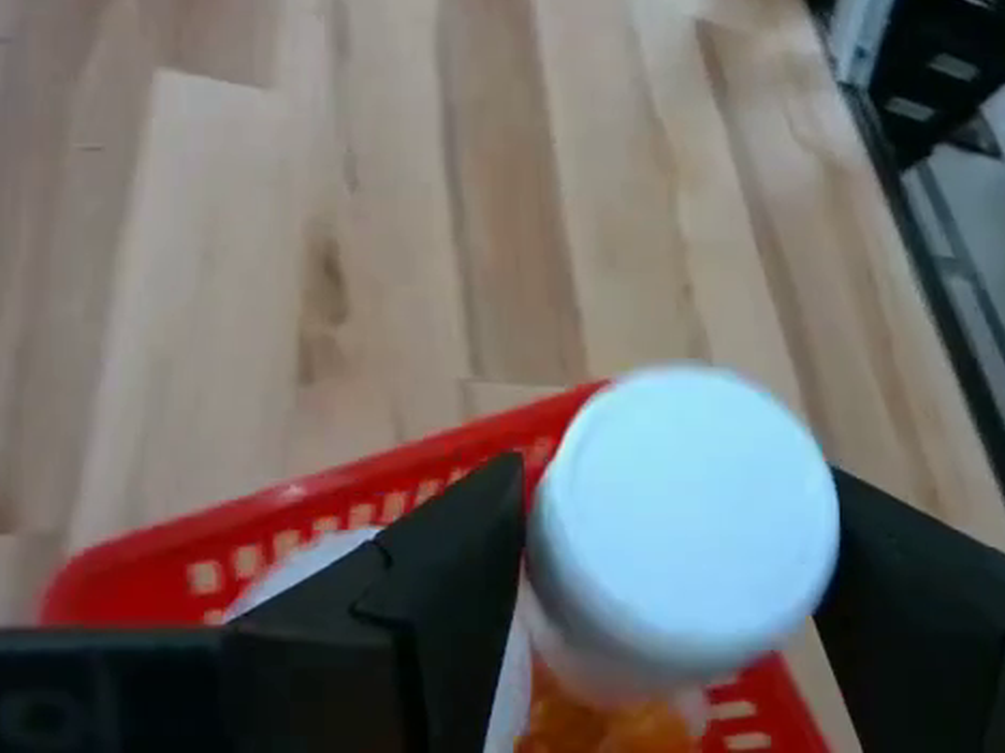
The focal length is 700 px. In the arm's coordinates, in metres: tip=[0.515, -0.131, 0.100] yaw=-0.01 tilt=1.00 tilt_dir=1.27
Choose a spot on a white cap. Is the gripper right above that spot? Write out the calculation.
White cap: pixel (681, 528)
Where the gripper would land: (668, 493)
Gap right in the picture ≈ -0.010 m
Gap up in the picture ≈ -0.015 m
Picture right, in the arm's axes = (cos(yaw), sin(yaw)) = (cos(-0.01), sin(-0.01)) = (1.000, -0.010)
Picture up, in the arm's axes = (-sin(yaw), cos(yaw)) = (0.010, 1.000)
Move = gap right * picture right + gap up * picture up = -0.010 * (1.000, -0.010) + (-0.015) * (0.010, 1.000) = (-0.010, -0.015) m
Goal = tip + move = (0.515, -0.131) + (-0.010, -0.015) = (0.505, -0.146) m
Length of the move = sqrt((-0.010)^2 + (-0.015)^2) = 0.018 m
Lined up (within 0.02 m)? 0.018 < 0.02, so yes
